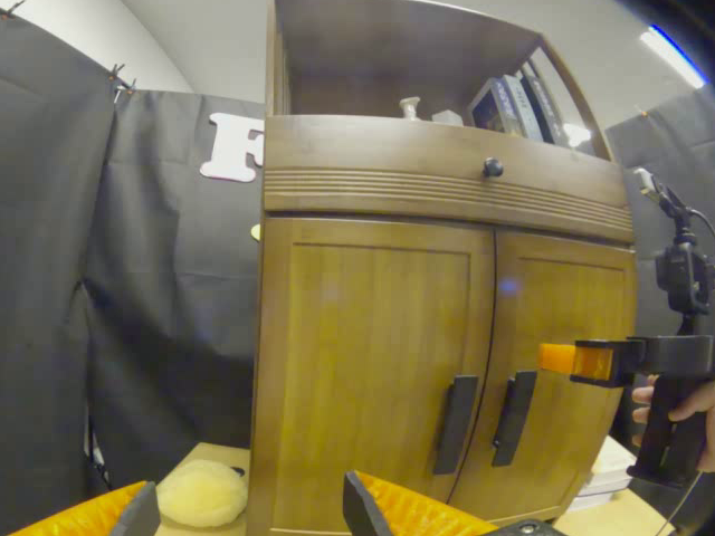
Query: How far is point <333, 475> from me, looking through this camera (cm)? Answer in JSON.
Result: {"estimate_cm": 40}
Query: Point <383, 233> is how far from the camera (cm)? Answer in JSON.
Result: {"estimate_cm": 43}
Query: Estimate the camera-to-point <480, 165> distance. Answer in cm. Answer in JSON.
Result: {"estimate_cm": 45}
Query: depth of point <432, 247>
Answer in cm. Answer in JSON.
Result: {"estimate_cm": 44}
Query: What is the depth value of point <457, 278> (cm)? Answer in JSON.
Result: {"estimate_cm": 44}
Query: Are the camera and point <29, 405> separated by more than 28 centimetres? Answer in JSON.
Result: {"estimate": true}
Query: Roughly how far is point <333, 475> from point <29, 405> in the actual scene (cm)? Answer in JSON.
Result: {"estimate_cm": 71}
